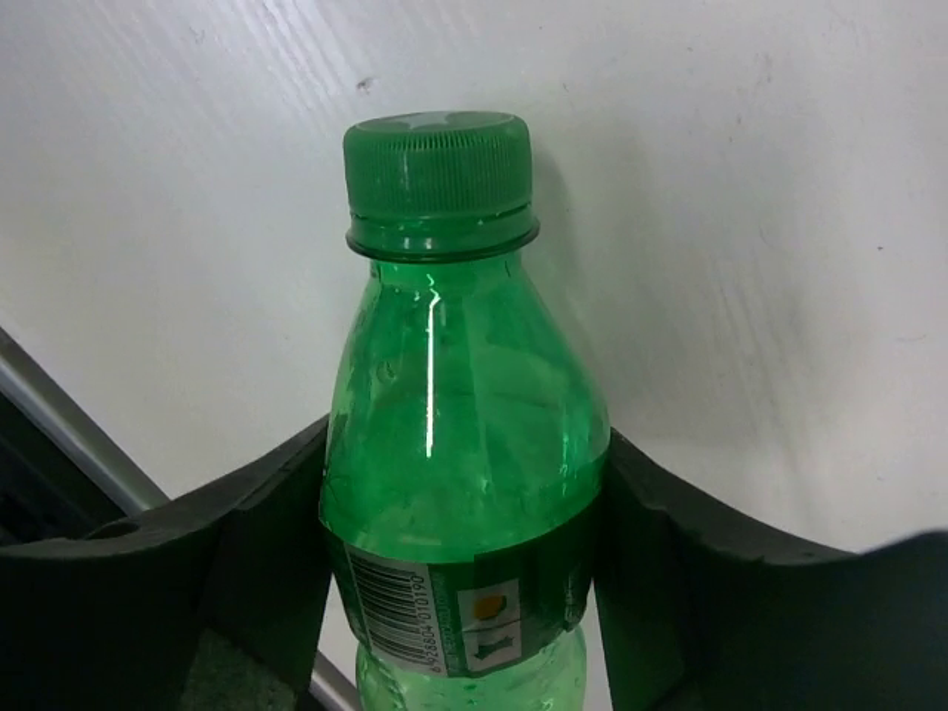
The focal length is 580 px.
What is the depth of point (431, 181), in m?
0.088
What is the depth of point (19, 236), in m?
0.149
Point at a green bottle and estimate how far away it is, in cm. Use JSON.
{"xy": [459, 415], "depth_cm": 9.5}
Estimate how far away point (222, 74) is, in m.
0.120
